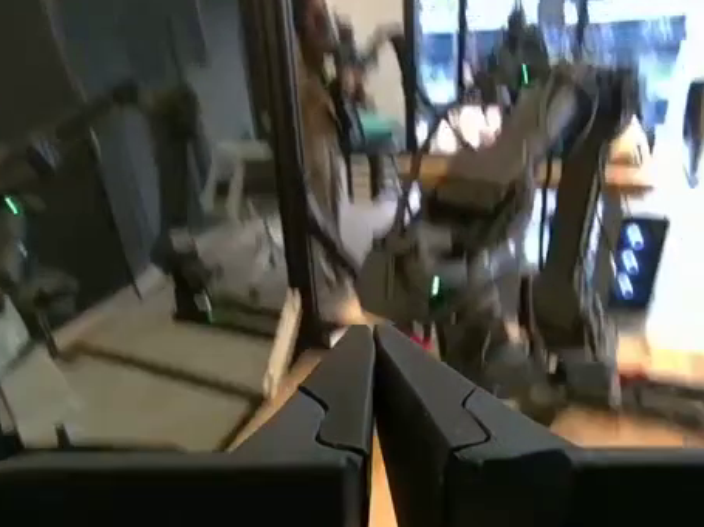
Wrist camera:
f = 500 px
Which of the point at (355, 246) and the point at (495, 207) is at the front, depth-wise?
A. the point at (495, 207)
B. the point at (355, 246)
A

how far between the point at (287, 210) and the point at (107, 334)
A. 0.52 m
B. 0.26 m
C. 1.01 m
A

So is the point at (71, 384) further from the camera than 2 m, would you say?
A. No
B. Yes
A

